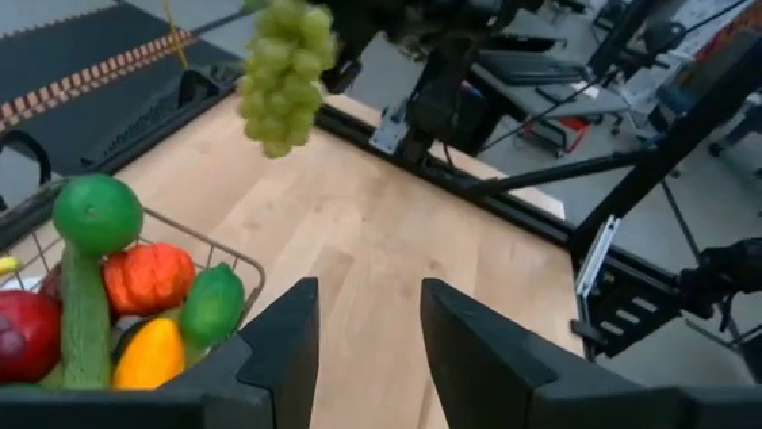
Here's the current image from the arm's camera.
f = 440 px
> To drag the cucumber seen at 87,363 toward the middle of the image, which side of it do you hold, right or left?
right
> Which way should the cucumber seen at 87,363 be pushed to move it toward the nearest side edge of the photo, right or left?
left
